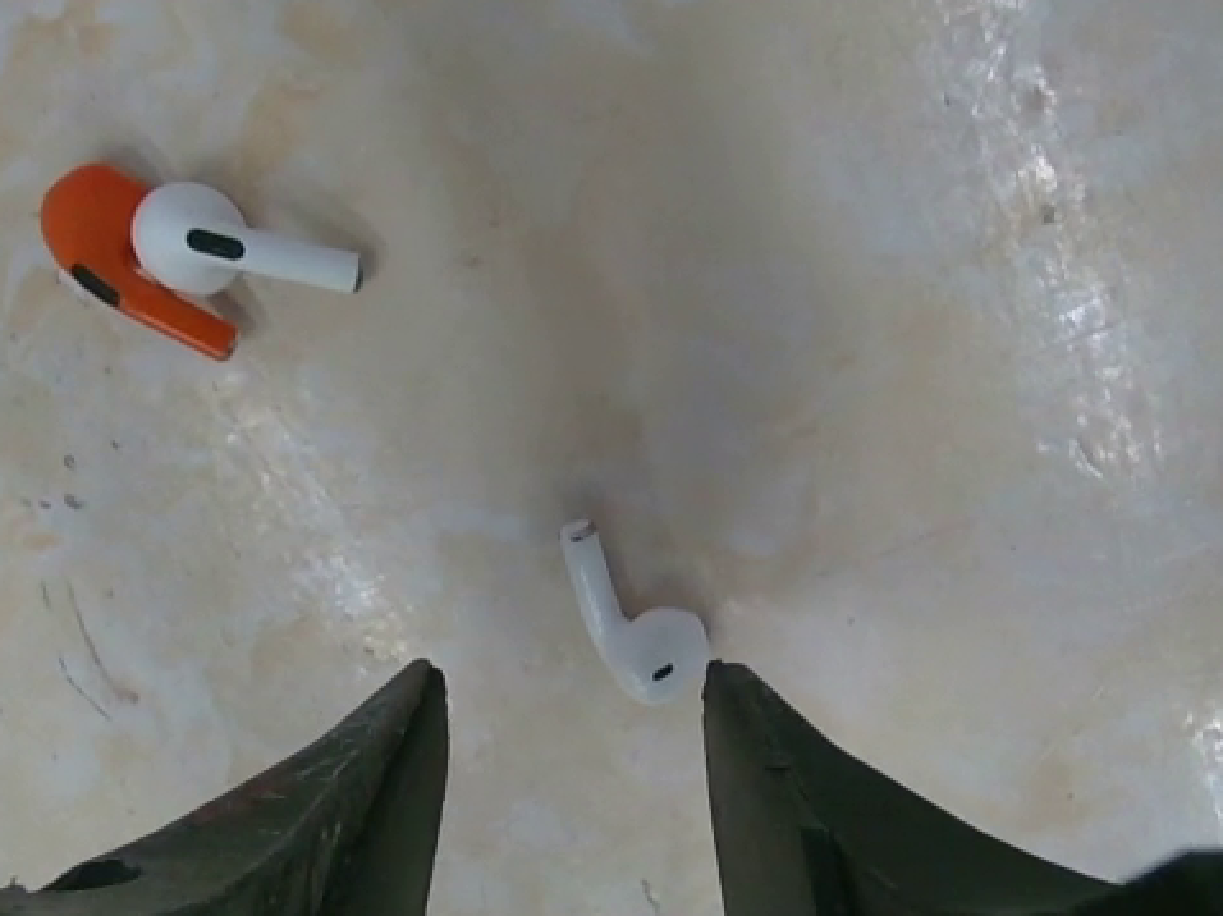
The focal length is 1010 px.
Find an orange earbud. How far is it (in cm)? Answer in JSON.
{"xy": [90, 203], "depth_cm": 14.3}
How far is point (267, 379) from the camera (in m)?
0.160
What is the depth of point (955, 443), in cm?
14.9
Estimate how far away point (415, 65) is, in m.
0.137
